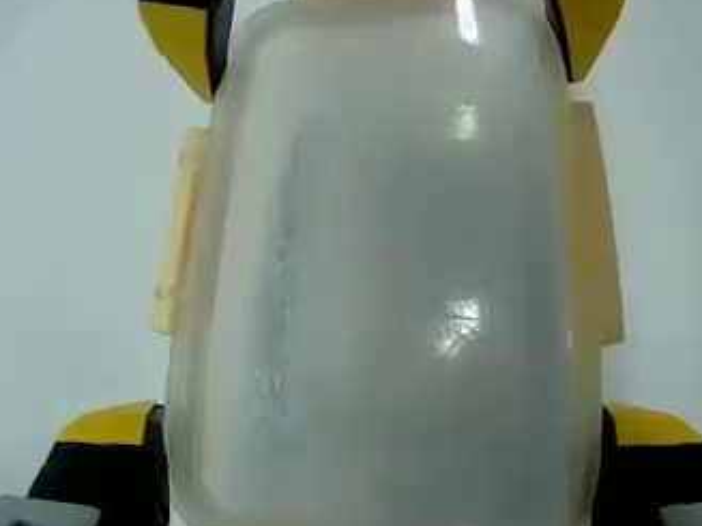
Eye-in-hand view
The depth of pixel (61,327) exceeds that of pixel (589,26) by 0.12 meters.
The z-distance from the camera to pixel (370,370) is 0.12 meters.
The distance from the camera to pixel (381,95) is 0.14 meters.
